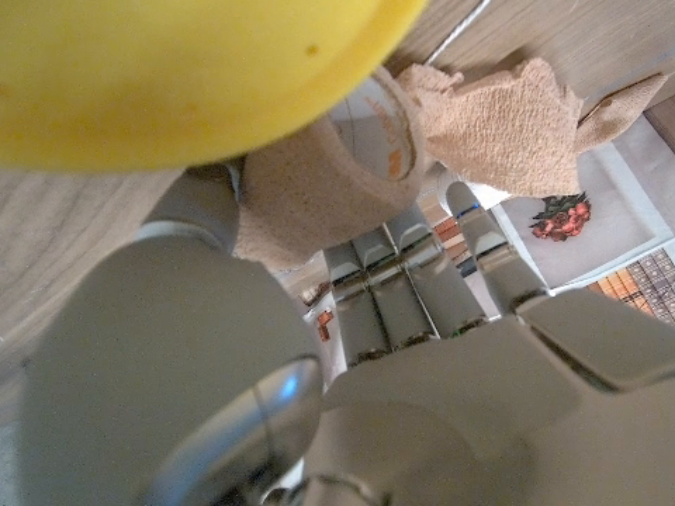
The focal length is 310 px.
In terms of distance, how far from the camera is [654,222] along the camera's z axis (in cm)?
44.1

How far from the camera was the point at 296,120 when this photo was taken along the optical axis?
5.6cm

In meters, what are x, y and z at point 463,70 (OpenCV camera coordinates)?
(0.064, -0.084, 0.153)

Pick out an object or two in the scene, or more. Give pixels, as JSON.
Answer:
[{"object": "wrap roll", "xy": [328, 174]}, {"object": "yellow jar lid", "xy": [139, 70]}]

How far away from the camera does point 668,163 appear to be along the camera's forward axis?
43.2 cm

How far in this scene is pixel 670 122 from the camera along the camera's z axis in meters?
0.43

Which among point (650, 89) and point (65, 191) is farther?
point (650, 89)

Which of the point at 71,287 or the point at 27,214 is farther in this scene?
the point at 71,287

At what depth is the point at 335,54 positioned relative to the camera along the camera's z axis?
0.170 ft

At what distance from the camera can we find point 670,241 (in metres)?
0.43

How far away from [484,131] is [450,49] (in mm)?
48

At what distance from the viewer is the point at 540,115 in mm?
161

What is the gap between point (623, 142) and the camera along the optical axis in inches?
18.04

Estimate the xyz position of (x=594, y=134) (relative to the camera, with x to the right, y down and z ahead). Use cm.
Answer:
(29.2, -12.4, 32.9)

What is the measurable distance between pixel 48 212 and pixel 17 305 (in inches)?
4.07

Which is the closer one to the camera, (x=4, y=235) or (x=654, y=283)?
(x=4, y=235)

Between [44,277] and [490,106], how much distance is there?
244 mm

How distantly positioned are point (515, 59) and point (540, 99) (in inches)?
0.96
